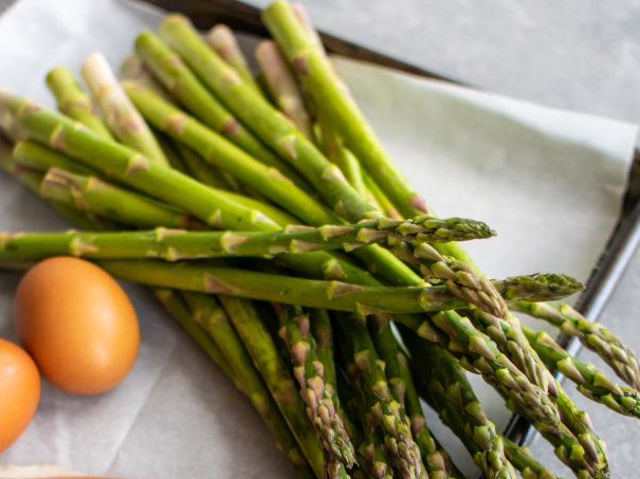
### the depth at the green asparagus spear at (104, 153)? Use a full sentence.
The distance from the camera to the green asparagus spear at (104, 153) is 0.469 meters.

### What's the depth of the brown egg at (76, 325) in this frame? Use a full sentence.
From the look of it, the brown egg at (76, 325) is 0.440 meters from the camera.

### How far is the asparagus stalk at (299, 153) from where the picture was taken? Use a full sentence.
Measured from the camera, the asparagus stalk at (299, 153) is 0.462 meters away.

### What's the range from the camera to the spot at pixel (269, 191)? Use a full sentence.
The z-distance from the camera to the spot at pixel (269, 191) is 0.462 meters.

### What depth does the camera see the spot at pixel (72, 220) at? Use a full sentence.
In camera coordinates, the spot at pixel (72, 220) has a depth of 0.497 meters.

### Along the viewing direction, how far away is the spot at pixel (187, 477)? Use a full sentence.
The distance between the lens and the spot at pixel (187, 477) is 0.456 meters.

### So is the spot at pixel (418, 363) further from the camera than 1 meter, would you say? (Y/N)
N

